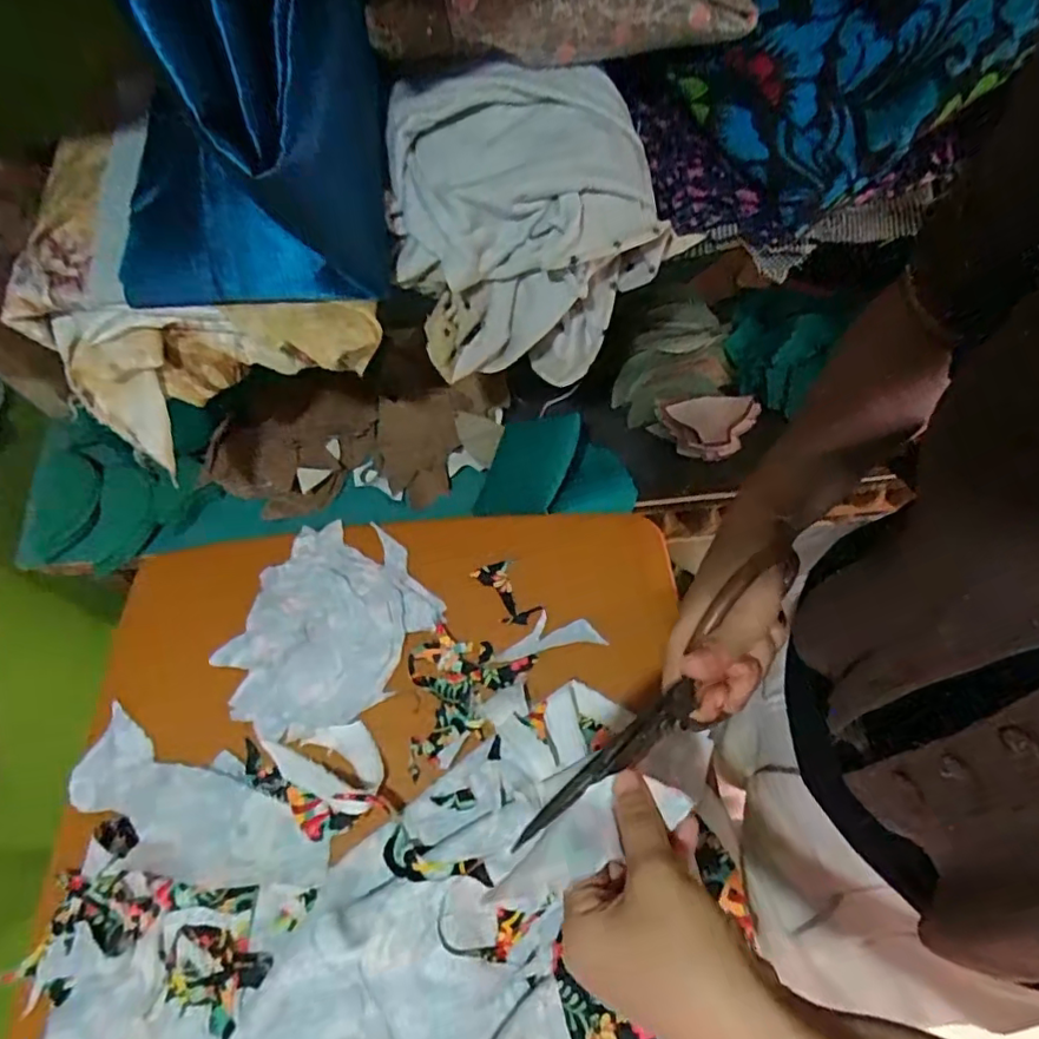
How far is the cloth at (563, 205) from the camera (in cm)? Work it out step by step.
Opposite edges: (551, 68), (553, 386)
True size ≈ 23.6 cm
Apparent size = √((553 - 551)² + (386 - 68)²) = 318 px
Focal length ≈ 660 px
Depth = focal length · true size / apparent size = 660 · 23.6 / 318 = 49.0 cm
